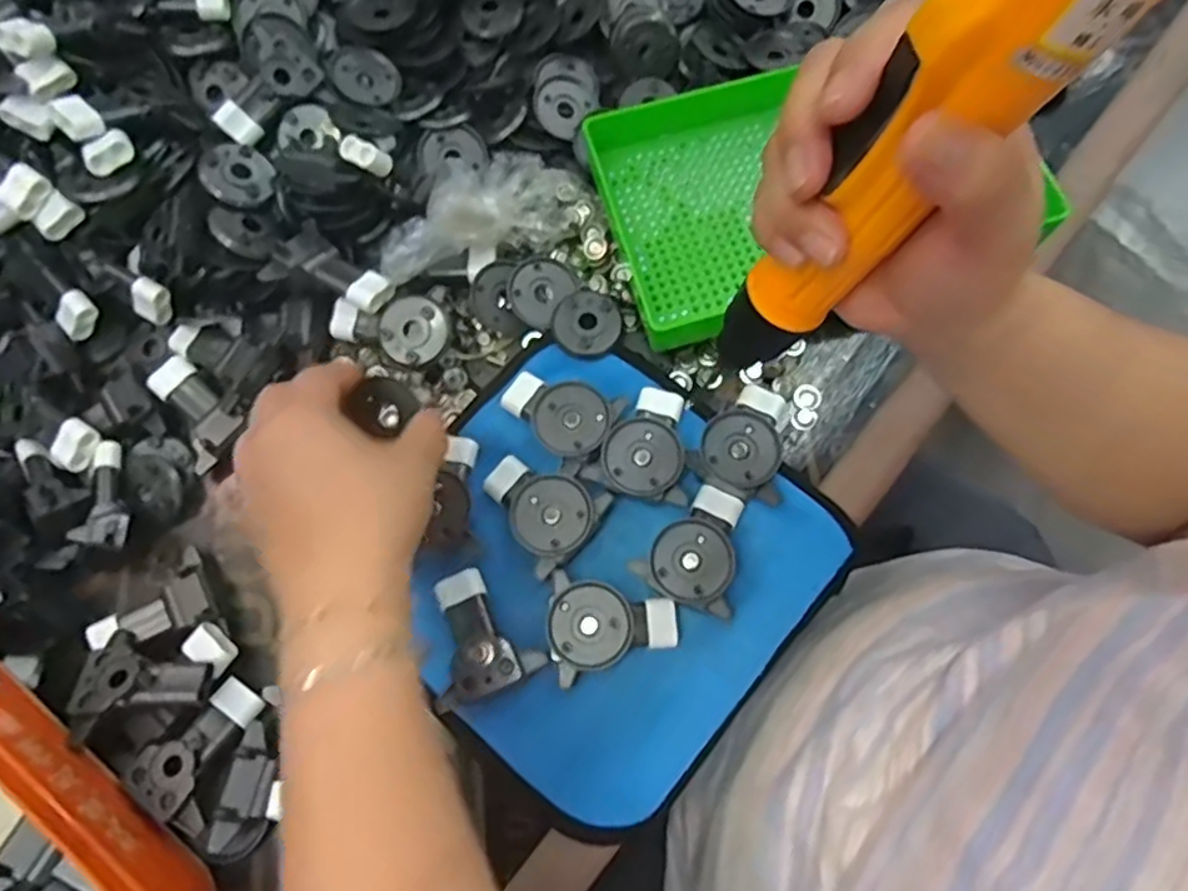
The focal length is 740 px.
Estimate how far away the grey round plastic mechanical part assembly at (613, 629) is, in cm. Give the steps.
Endpoints: (546, 629), (679, 629)
Physical size ≈ 6.8 cm
Size in pixels = 679 - 546 = 133 px
Distance = focal length × physical size / size in pixels = 740 × 6.8 / 133 = 37.8 cm
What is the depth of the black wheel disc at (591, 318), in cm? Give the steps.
Endpoints: (551, 324), (623, 323)
Physical size ≈ 4.2 cm
Size in pixels = √((623 - 551)² + (324 - 323)²) = 72 px
Distance = focal length × physical size / size in pixels = 740 × 4.2 / 72 = 43.2 cm
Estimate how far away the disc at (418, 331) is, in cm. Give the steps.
Endpoints: (377, 331), (450, 331)
Physical size ≈ 4.2 cm
Size in pixels = 450 - 377 = 73 px
Distance = focal length × physical size / size in pixels = 740 × 4.2 / 73 = 42.6 cm
